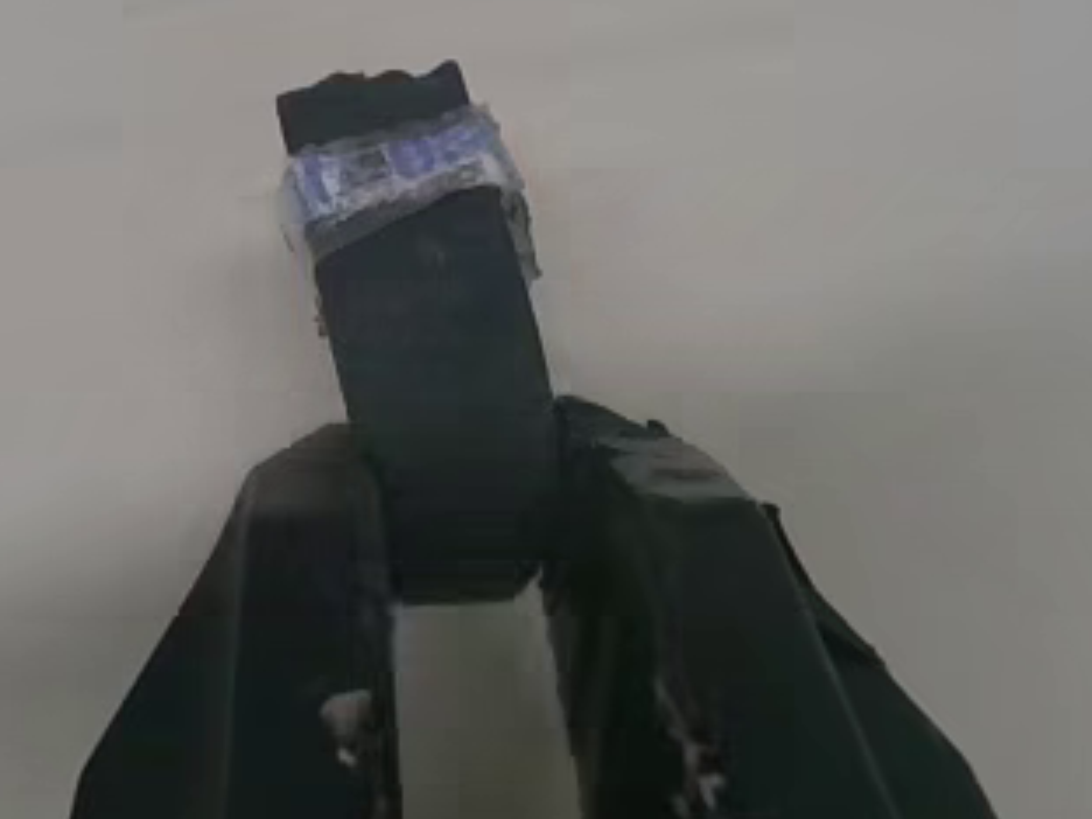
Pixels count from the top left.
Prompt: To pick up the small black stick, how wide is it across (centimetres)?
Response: about 1.4 centimeters

